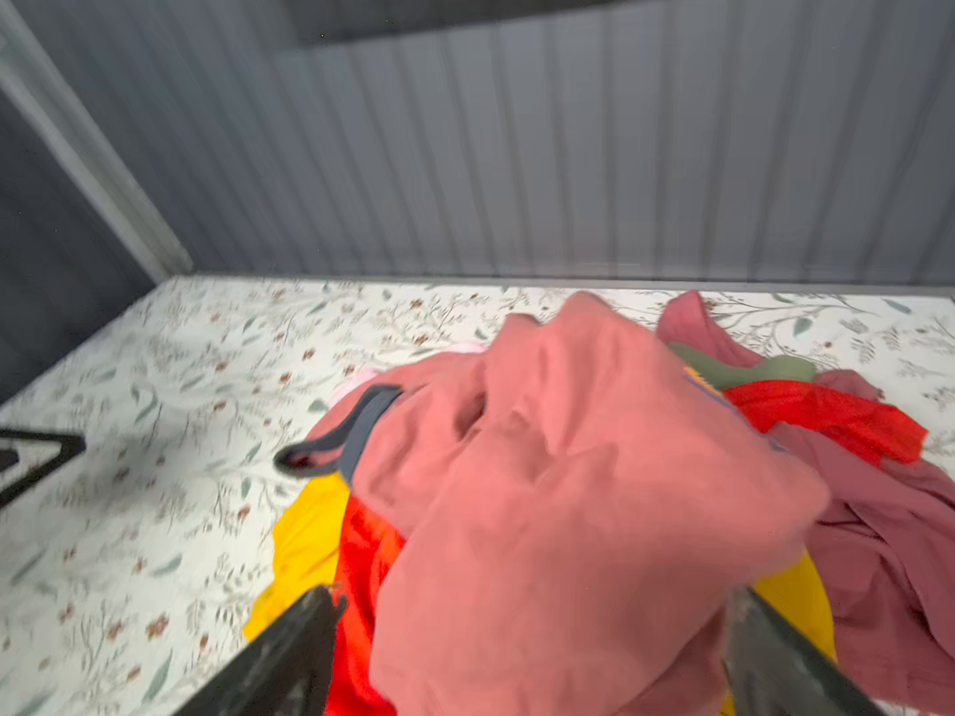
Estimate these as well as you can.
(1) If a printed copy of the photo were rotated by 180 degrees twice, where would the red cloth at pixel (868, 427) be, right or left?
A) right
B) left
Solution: A
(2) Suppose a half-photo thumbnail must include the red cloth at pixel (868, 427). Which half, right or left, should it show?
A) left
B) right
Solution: B
